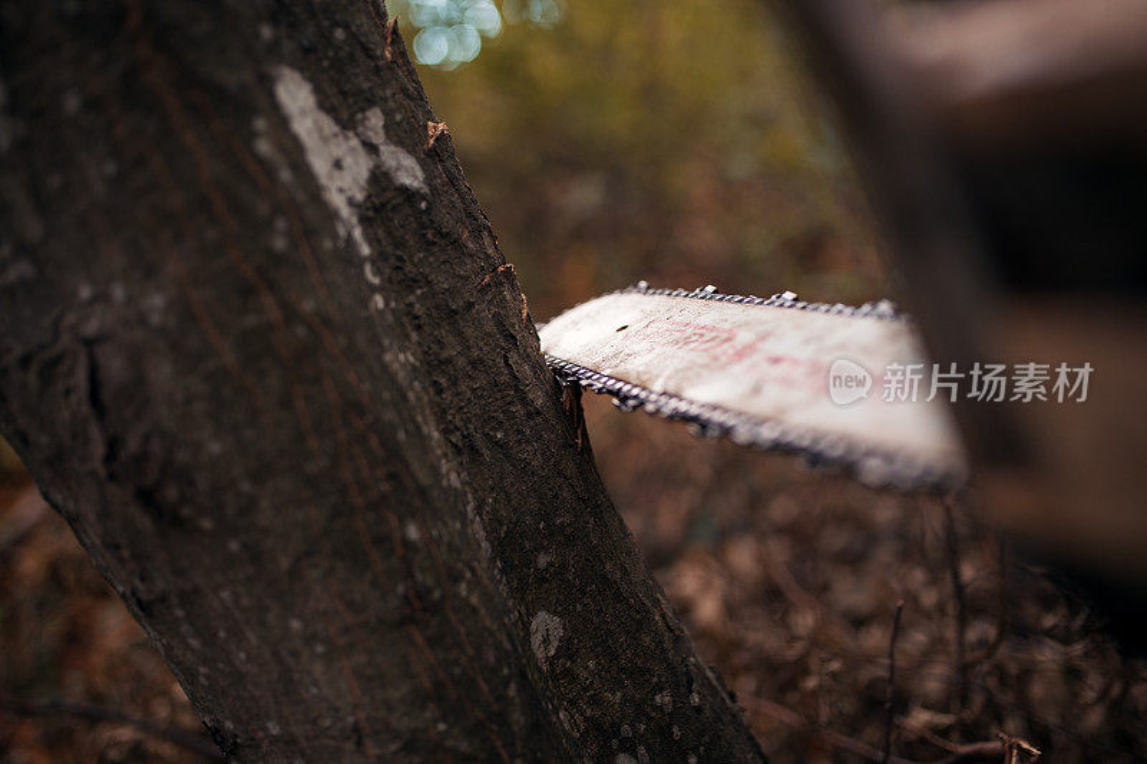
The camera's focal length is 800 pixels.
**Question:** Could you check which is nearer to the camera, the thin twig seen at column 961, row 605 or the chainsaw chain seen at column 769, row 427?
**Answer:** Should be the chainsaw chain.

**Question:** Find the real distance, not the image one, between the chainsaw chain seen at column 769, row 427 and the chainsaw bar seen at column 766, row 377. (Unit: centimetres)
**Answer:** 3.1 centimetres

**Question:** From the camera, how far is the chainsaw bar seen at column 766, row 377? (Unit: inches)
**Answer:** Its depth is about 11.9 inches.

